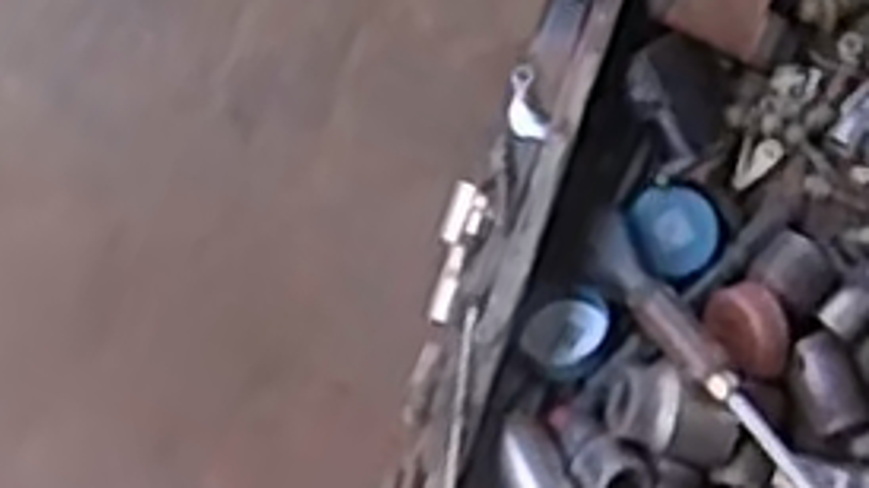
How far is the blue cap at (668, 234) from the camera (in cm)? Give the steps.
Opposite edges: (677, 181), (677, 286)
Actual size ≈ 4.4 cm
Size in the image = 286 - 181 = 105 px
Focal length ≈ 1880 px
Distance from the camera = focal length * actual size / size in the image = 1880 * 4.4 / 105 = 78.8 cm
